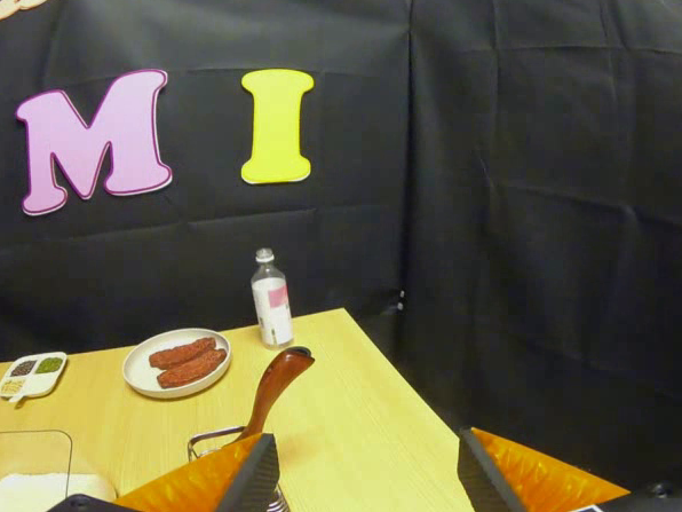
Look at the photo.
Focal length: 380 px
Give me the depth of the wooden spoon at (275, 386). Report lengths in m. Around 0.291 m
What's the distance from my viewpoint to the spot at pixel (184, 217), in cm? Around 78.1 cm
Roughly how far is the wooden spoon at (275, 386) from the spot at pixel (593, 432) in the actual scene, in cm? Around 77.1 cm
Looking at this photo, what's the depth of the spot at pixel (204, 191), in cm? Around 78.9 cm
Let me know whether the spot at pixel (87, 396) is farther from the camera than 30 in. No
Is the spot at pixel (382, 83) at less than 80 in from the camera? Yes
